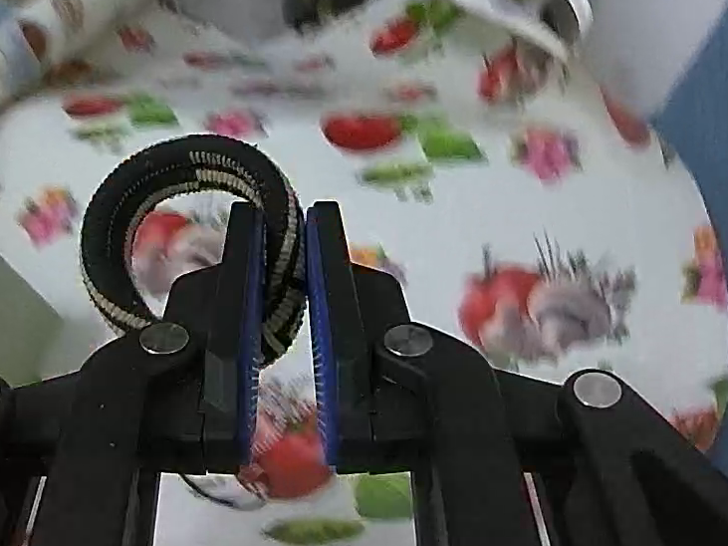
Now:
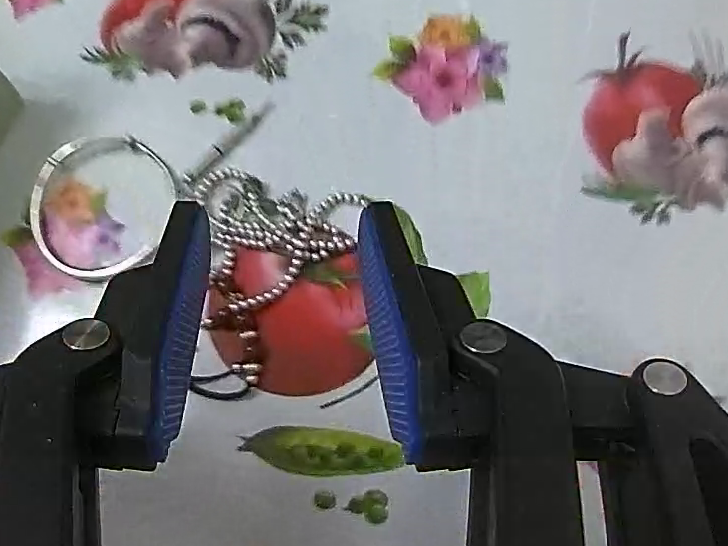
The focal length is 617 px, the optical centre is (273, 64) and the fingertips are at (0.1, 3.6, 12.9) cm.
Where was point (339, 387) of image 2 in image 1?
[315, 490]
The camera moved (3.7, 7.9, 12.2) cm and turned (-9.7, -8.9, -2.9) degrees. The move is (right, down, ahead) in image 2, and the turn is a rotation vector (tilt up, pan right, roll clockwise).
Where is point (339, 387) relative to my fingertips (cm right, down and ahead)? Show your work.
In image 1: (315, 490)
Lens distortion: too large to triangulate
Depth by eye ≈ 18.9 cm
Right of the camera ≈ 2.2 cm
Down from the camera ≈ 11.0 cm
From the fingertips = (right, down, depth) - fingertips = (2.2, 11.0, 18.9) - (0.1, 3.6, 12.9) = (2.1, 7.4, 6.0) cm
Between the fingers? no
